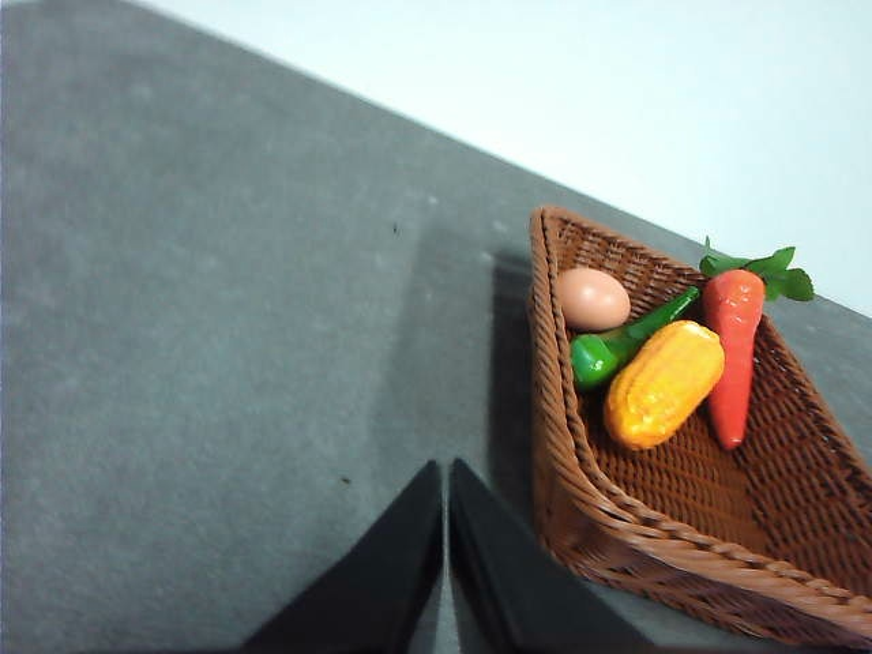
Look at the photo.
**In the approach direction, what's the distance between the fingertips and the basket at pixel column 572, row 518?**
99mm.

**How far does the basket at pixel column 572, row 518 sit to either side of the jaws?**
Right: 49mm.

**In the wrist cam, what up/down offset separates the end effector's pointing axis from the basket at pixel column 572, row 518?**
Down: 86mm.

